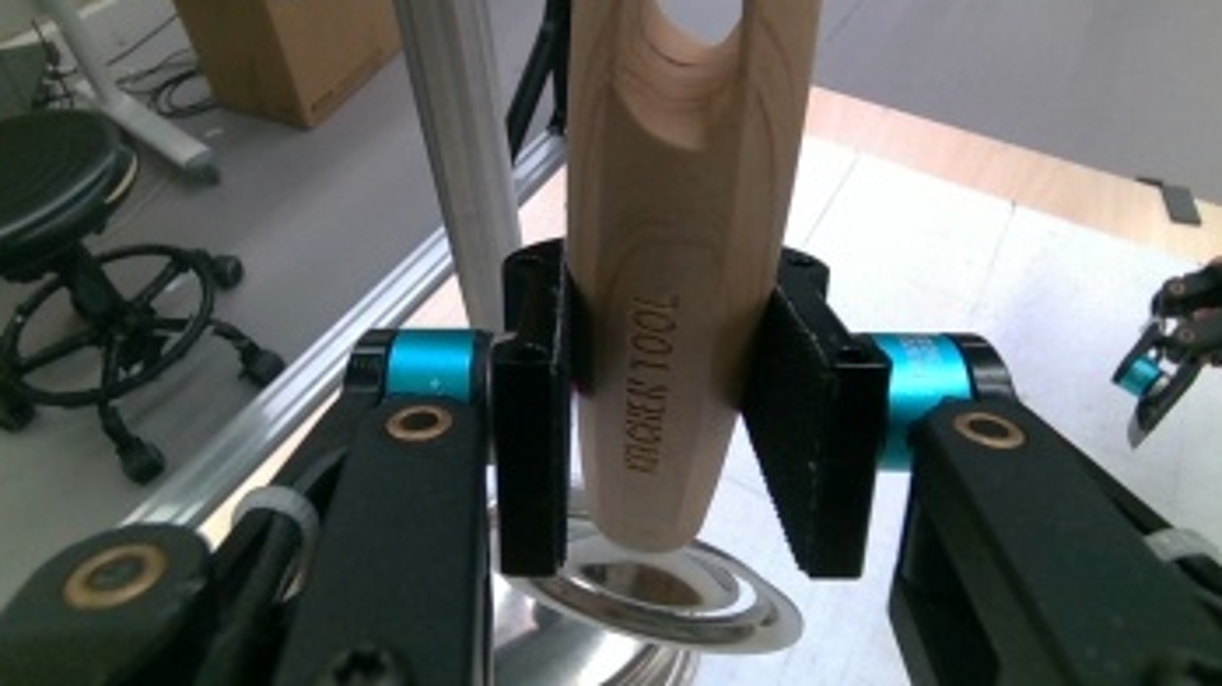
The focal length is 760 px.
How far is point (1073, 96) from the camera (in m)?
1.732
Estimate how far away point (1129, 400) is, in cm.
46.9
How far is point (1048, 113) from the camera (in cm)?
168.8
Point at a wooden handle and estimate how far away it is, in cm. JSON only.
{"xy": [684, 106], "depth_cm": 7.9}
